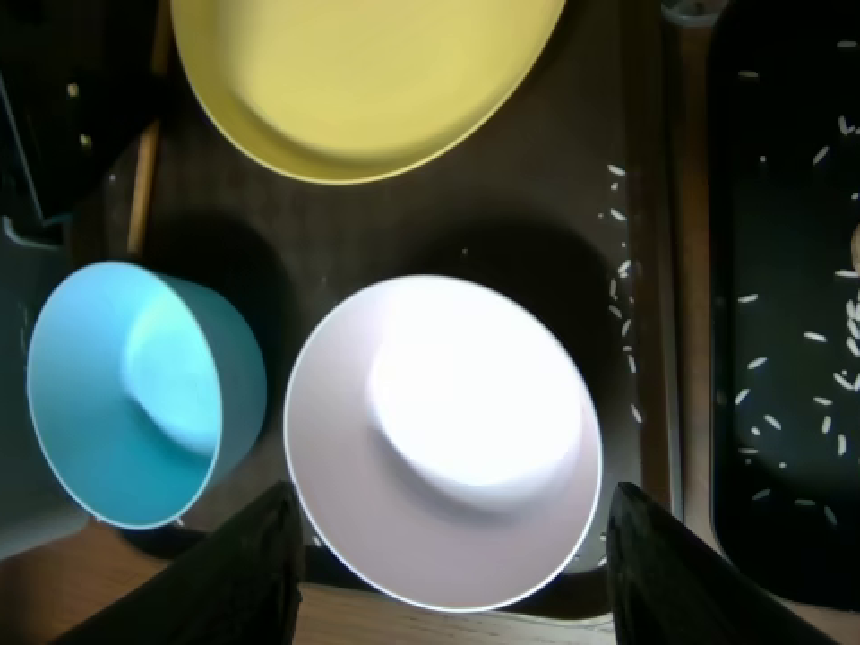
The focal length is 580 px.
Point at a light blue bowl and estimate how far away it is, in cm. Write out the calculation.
Location: (144, 357)
Opposite edges: (49, 463), (226, 303)
Span in pixels = √((226 - 49)² + (463 - 303)²) = 239 px
Physical span ≈ 11.6 cm
Distance = focal length × physical span / span in pixels = 580 × 11.6 / 239 = 28.2 cm
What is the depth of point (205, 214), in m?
0.290
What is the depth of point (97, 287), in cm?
26.8
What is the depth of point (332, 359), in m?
0.236
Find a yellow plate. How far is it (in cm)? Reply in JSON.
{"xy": [348, 86], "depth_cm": 25.5}
